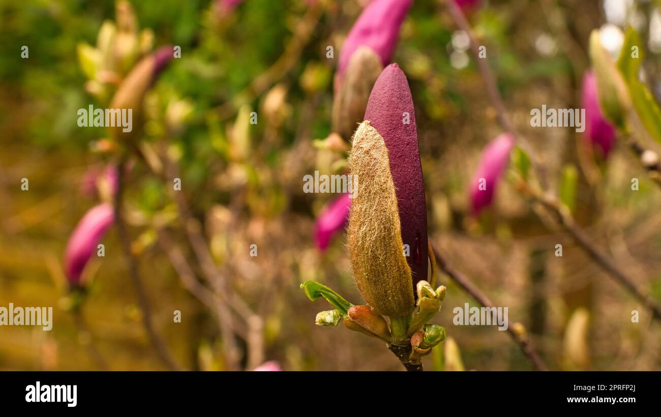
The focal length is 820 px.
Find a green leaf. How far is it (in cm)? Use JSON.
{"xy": [326, 294], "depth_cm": 24.6}
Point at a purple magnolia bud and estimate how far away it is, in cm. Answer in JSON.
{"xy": [596, 119], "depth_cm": 37.8}
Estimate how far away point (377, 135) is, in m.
0.230
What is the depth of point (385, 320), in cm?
24.1
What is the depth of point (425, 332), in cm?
23.8
